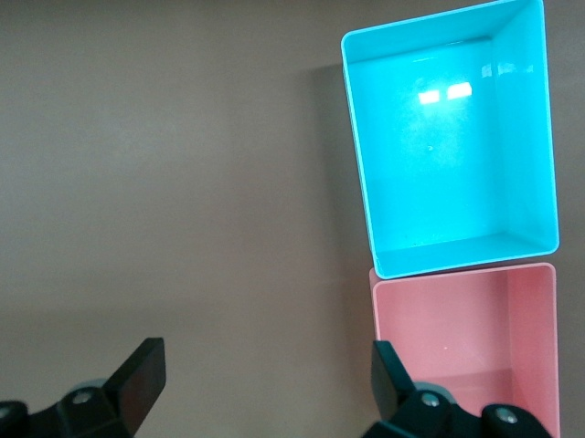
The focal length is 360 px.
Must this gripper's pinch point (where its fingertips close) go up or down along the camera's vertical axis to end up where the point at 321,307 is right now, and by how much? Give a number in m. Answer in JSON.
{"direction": "down", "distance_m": 0.087}

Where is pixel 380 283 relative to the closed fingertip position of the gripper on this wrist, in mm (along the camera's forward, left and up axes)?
(321, -128, -27)

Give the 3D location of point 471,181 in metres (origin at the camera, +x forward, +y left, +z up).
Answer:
(0.551, -0.276, 0.062)

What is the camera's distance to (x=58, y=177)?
58.9 cm

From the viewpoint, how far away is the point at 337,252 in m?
0.579

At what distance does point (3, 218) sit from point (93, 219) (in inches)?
6.42

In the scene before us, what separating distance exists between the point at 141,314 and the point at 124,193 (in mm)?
211

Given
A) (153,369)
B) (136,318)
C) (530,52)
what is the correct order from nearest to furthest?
1. (153,369)
2. (530,52)
3. (136,318)

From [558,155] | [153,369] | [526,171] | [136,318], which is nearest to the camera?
[153,369]

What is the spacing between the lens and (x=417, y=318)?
58.3 cm

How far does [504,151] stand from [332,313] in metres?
0.372

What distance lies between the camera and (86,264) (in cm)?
60.8

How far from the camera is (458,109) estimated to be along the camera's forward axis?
0.537 metres

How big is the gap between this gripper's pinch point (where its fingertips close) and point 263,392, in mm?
523

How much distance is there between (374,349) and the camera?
143mm

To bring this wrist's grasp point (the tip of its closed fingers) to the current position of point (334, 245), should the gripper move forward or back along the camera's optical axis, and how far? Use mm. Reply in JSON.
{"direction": "forward", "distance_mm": 414}

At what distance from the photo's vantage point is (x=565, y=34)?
512 millimetres

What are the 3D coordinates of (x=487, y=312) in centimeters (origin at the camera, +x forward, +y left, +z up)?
(57.5, -31.6, -15.1)

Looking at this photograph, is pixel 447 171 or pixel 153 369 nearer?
pixel 153 369

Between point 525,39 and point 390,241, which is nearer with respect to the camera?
point 525,39

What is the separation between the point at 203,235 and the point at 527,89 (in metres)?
0.516

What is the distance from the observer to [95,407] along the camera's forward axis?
0.336 ft

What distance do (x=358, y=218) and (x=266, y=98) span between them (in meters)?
0.239

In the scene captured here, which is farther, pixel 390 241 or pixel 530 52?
pixel 390 241

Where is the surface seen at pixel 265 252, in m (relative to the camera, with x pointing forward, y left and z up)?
(0.586, 0.048, -0.053)

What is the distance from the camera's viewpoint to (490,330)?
0.579 metres

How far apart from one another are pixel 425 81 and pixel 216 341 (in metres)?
0.546
